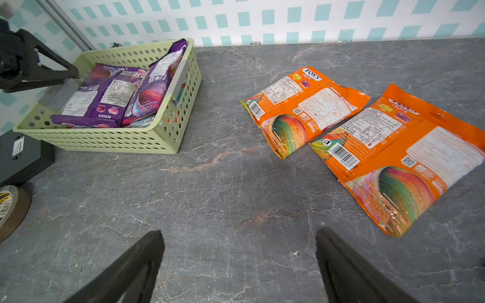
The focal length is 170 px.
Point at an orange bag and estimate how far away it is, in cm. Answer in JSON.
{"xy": [293, 110], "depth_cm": 28.6}
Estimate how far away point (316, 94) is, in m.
0.296
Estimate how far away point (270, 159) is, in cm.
27.2
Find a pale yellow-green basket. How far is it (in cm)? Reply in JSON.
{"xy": [159, 138], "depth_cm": 25.7}
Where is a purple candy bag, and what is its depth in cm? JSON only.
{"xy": [145, 101], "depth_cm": 28.0}
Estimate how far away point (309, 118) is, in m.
0.271
